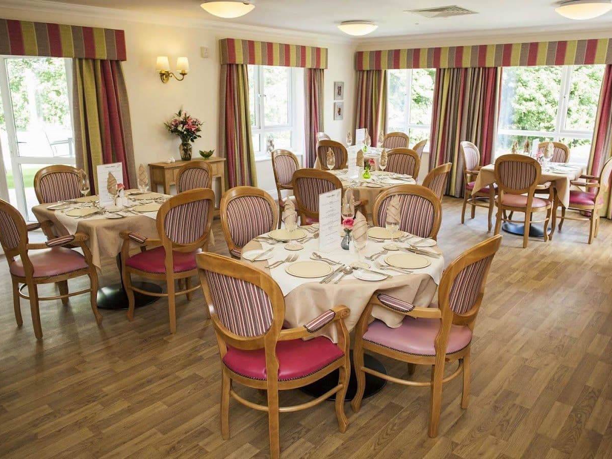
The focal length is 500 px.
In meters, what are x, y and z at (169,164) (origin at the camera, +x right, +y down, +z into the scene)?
(-1.60, -0.76, 5.90)

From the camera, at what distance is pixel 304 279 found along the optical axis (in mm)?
2420

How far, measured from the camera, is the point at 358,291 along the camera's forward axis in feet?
7.75

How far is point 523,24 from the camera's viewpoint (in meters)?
6.41

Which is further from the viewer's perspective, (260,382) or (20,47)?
(20,47)

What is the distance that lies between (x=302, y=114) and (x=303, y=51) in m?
1.01

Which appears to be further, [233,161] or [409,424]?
[233,161]

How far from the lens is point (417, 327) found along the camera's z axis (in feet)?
8.26

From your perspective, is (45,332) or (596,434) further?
(45,332)

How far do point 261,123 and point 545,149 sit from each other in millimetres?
3897

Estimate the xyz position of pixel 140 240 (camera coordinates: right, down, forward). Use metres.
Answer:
(-1.13, 0.08, 3.43)

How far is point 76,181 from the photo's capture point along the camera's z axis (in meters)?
4.44

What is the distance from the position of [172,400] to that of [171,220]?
1.19m

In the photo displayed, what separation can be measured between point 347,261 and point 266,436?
966mm

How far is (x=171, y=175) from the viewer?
231 inches

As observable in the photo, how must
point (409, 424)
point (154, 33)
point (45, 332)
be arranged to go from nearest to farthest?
point (409, 424) → point (45, 332) → point (154, 33)

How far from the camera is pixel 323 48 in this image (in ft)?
25.5

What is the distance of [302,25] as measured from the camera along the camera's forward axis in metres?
6.60

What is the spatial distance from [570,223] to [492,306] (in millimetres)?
3255

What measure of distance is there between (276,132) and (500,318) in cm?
508

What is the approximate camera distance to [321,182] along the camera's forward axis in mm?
4376

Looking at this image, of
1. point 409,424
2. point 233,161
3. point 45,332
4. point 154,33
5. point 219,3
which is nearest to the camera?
point 409,424

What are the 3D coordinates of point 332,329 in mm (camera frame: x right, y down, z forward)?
(125, 470, 2372)
